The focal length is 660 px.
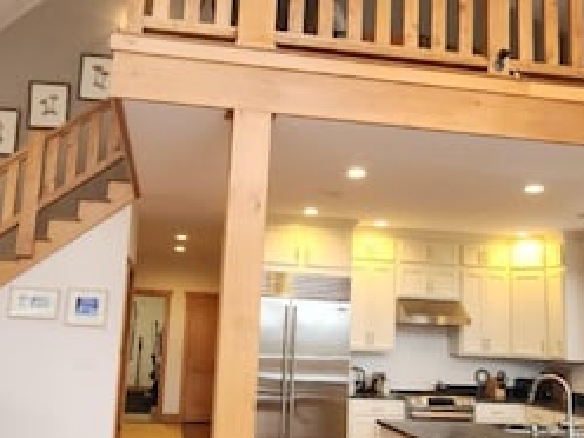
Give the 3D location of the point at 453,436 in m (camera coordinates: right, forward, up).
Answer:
(0.88, 3.60, -1.20)

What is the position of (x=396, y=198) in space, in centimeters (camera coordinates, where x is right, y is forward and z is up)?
(81, 513, 15)

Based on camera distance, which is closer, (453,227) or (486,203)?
(486,203)

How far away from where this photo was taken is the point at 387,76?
3.41 metres

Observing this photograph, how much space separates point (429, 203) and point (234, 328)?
2735 mm

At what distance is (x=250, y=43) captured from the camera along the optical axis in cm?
331

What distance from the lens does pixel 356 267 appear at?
20.5 ft

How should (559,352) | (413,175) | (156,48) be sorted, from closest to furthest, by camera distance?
1. (156,48)
2. (413,175)
3. (559,352)

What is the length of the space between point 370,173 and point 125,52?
1.84 m

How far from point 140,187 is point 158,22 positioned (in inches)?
86.8

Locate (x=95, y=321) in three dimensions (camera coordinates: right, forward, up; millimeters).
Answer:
(-1617, 5370, -845)

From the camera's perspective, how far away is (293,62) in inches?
131

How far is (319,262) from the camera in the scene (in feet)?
20.0

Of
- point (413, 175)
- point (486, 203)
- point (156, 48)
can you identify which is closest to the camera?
point (156, 48)

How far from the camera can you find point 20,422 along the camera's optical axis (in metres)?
5.15

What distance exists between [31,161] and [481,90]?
381cm

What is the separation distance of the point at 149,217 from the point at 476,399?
11.9 ft

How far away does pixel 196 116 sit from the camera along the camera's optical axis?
3.43m

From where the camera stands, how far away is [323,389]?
5.92m

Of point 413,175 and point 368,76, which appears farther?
point 413,175

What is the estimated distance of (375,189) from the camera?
4853 mm

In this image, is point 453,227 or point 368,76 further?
point 453,227

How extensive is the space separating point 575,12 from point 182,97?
2.28m
